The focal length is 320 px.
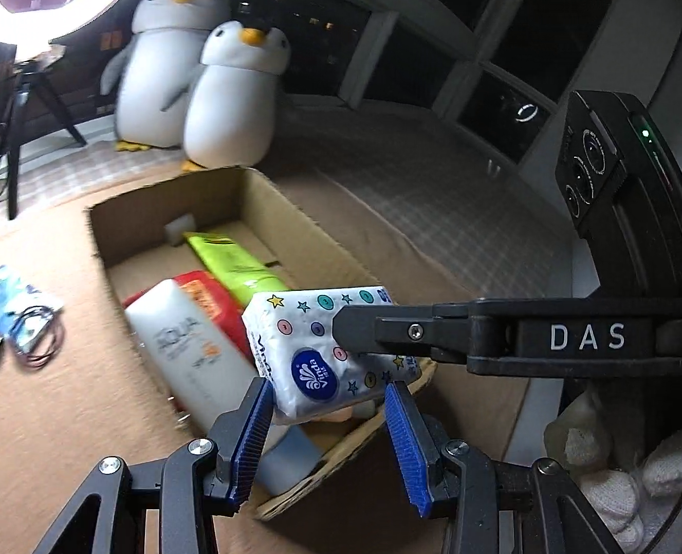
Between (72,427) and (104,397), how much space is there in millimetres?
36

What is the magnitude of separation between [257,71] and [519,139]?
136.9 cm

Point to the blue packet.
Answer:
[8,302]

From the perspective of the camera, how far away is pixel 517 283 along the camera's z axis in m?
0.491

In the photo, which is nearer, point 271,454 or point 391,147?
point 271,454

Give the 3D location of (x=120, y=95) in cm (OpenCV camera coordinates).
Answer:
(-31.5, -27.6, 32.2)

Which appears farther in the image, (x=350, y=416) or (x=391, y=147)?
(x=391, y=147)

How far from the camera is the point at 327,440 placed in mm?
203

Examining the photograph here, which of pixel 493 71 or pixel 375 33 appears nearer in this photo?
pixel 375 33

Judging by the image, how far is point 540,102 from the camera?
107.5cm

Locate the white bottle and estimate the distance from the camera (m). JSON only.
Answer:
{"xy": [188, 342], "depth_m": 0.158}

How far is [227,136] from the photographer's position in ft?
1.107

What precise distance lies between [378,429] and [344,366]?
0.066 metres

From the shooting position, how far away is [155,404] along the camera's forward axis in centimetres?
18.1

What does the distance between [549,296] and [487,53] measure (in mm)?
1263

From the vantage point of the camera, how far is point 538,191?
47.85 inches

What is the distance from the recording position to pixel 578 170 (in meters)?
0.113

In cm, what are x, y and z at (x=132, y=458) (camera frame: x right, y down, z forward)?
(-13.7, 11.7, 14.9)

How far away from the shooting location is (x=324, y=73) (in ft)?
2.413

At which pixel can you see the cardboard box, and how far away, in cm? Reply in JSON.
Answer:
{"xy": [275, 193], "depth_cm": 28.9}
